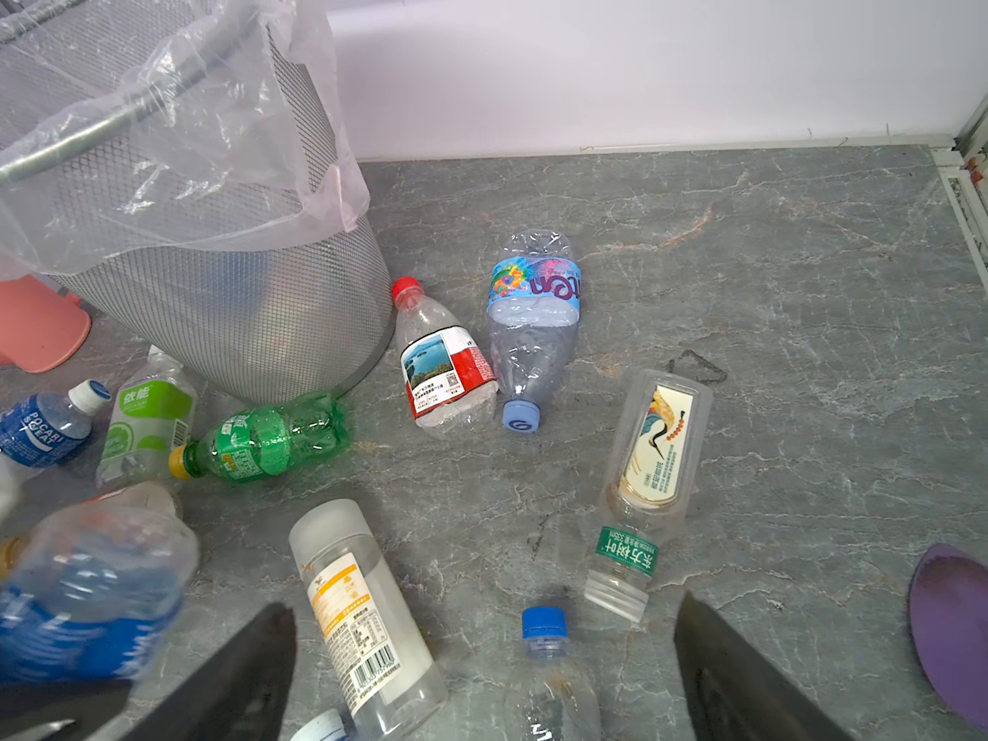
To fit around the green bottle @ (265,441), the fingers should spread 0.056 m.
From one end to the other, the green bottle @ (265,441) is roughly 0.165 m.
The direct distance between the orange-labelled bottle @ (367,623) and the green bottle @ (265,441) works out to 0.174 m.
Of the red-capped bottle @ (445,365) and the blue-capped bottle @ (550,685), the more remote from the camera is the red-capped bottle.
